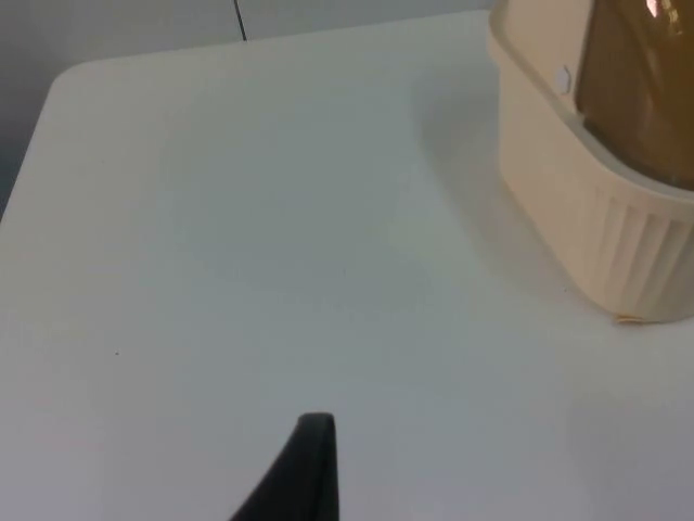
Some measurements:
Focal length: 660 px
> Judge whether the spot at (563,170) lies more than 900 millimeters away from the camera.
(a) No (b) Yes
(a)
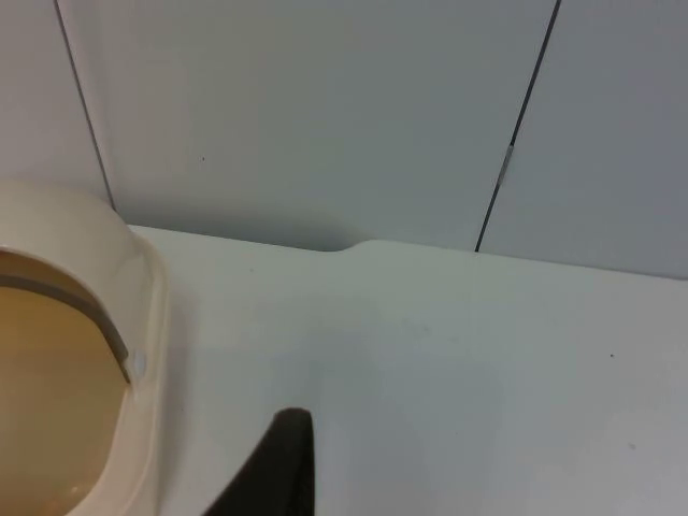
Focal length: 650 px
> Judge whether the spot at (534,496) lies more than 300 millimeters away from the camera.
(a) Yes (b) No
(a)
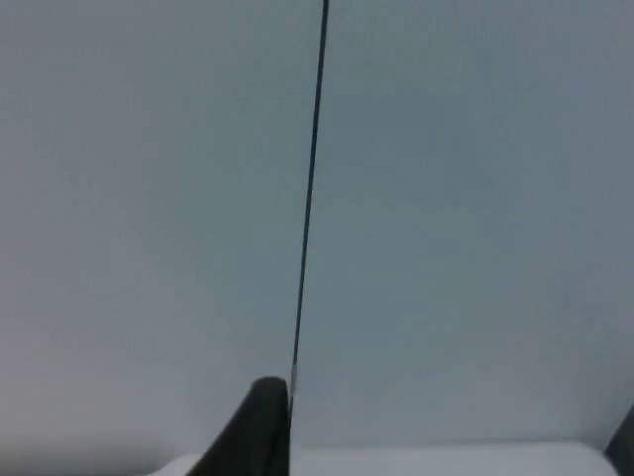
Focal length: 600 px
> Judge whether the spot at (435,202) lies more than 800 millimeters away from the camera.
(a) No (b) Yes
(a)
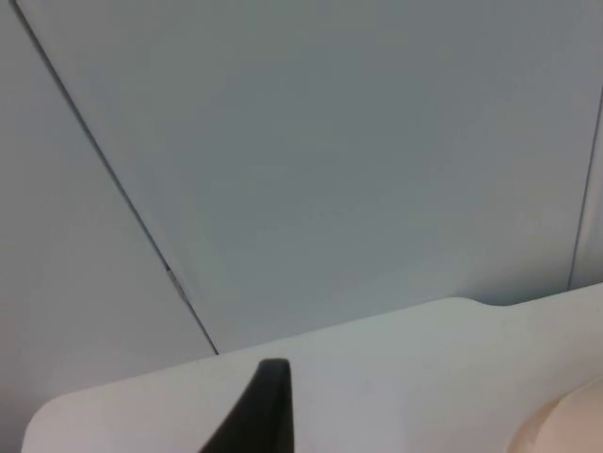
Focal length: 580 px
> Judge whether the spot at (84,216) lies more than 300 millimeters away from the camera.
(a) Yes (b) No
(a)
